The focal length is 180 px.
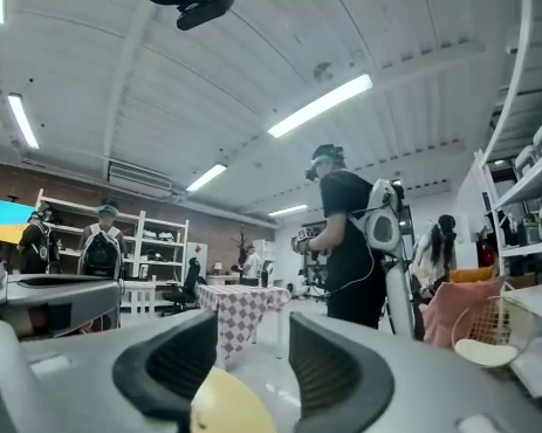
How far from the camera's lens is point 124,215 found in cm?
249.0

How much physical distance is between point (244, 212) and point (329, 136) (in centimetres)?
323.7

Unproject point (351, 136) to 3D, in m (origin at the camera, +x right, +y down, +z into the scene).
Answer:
(1.199, -1.175, 2.383)

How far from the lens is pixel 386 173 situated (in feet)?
10.72

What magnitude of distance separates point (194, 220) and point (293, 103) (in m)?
3.43

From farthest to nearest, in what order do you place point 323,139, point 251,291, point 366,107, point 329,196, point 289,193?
1. point 289,193
2. point 323,139
3. point 366,107
4. point 251,291
5. point 329,196

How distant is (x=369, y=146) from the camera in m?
2.58

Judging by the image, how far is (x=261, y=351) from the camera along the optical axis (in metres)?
1.69

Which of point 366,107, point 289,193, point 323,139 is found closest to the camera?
point 366,107

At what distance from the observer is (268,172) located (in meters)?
3.39

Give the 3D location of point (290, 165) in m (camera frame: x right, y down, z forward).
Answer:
(0.372, -0.933, 3.167)

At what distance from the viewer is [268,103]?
1.84 metres

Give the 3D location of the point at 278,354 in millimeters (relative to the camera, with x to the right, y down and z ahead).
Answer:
(110, 1517, 1633)

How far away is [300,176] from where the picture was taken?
354.4 centimetres

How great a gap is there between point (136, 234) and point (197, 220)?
1.64 meters

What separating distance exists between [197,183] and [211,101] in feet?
4.89

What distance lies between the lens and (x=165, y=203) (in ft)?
11.84

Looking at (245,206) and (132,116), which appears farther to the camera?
(245,206)

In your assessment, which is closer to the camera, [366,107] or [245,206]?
[366,107]

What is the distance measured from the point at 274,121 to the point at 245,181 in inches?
69.44

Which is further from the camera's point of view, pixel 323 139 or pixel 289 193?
pixel 289 193

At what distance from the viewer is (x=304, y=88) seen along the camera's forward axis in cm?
165.4

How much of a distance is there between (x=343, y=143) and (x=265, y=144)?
1.22 meters
